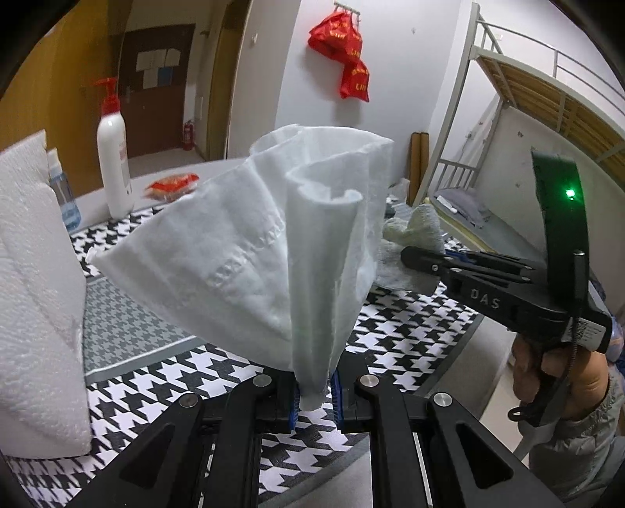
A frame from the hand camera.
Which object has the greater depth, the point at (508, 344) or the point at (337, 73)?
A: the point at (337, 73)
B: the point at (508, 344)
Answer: A: the point at (337, 73)
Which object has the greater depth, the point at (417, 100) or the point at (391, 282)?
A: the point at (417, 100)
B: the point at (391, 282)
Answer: A: the point at (417, 100)
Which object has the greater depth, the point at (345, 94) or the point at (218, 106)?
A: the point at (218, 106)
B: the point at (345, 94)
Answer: A: the point at (218, 106)
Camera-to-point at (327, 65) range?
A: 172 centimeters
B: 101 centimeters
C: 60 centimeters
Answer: B: 101 centimeters
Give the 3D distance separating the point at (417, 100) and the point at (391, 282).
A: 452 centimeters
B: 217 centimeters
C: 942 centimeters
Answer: B: 217 centimeters
